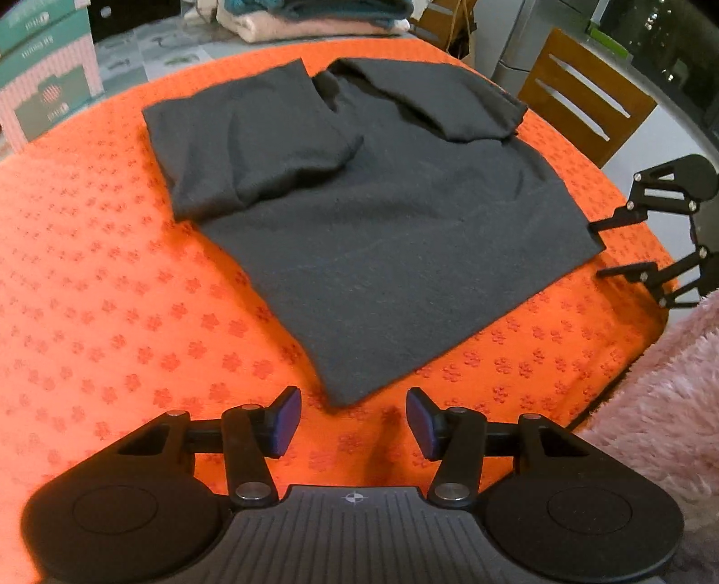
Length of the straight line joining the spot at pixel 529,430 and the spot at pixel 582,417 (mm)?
Approximately 165 mm.
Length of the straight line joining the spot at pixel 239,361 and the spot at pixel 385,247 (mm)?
Approximately 110 mm.
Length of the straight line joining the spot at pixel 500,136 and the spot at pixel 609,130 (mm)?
Approximately 816 mm.
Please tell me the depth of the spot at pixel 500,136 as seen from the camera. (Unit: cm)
Approximately 31.5 cm.
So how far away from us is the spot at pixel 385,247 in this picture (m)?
Approximately 0.208 m.
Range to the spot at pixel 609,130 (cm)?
Approximately 73.3 cm.
